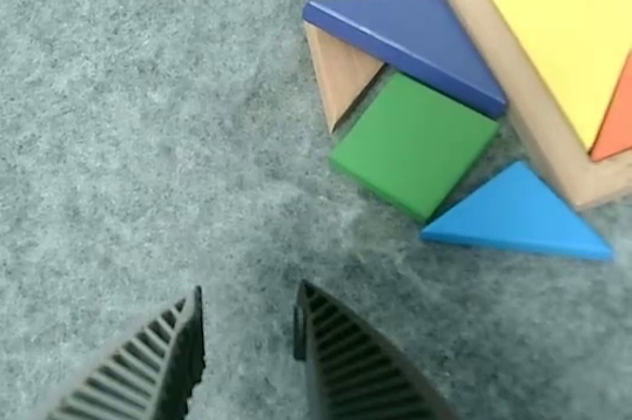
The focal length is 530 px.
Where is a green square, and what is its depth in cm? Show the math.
Pixel: (416, 140)
Edge pixels: (376, 192), (448, 97)
Span in pixels = √((448 − 376)² + (192 − 97)²) = 119 px
Real span ≈ 3.4 cm
Distance = focal length × real span ÷ span in pixels = 530 × 3.4 ÷ 119 = 15.1 cm
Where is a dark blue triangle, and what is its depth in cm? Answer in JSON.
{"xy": [411, 29], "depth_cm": 15.7}
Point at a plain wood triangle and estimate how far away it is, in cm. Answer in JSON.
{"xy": [343, 67], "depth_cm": 16.4}
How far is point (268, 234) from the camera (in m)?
0.161
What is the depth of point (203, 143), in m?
0.173
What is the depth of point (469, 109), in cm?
14.8
